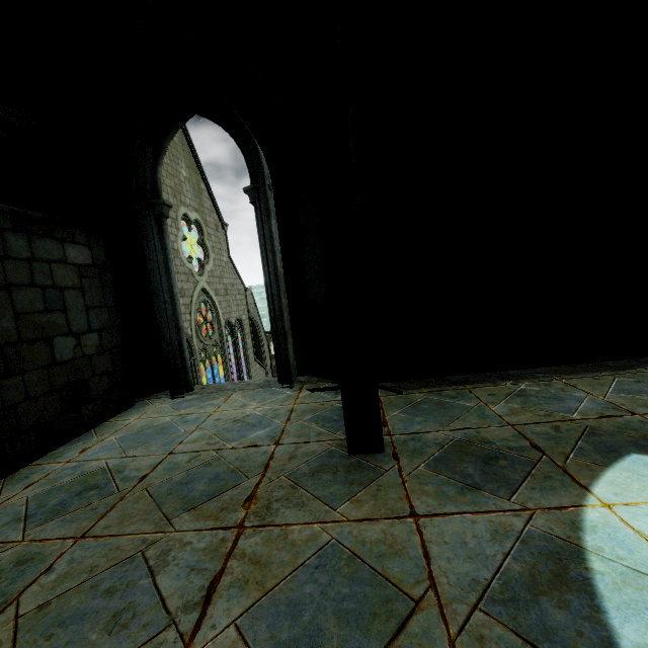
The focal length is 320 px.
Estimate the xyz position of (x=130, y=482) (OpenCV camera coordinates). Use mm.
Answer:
(-1828, 1494, 3055)

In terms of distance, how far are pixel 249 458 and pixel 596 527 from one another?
2710 mm

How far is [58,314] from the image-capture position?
14.1ft

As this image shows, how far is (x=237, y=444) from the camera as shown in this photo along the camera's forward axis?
3.57m

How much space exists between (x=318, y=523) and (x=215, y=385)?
4.34 meters

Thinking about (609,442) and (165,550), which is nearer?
(165,550)

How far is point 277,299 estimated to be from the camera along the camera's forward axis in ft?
17.4

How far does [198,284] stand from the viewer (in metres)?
19.5

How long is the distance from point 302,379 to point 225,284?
20.0 meters

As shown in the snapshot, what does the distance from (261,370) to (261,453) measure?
28.3 metres

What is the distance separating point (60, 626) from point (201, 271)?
20417 millimetres

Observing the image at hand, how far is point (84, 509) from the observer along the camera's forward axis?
2705 mm

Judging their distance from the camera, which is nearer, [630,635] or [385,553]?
[630,635]

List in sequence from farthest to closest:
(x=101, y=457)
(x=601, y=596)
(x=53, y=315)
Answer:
(x=53, y=315)
(x=101, y=457)
(x=601, y=596)

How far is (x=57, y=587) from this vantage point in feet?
6.38

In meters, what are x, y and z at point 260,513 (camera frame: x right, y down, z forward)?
(-0.47, 1.40, 2.39)

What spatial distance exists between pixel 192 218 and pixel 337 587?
21304mm

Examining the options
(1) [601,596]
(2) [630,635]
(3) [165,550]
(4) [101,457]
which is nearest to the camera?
(2) [630,635]

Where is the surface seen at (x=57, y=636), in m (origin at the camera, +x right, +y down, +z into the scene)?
(-1.35, 1.59, 1.64)

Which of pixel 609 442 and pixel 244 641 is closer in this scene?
pixel 244 641

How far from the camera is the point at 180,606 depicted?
67.9 inches

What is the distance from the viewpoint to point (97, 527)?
2.46 metres

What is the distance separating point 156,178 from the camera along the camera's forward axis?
17.7ft
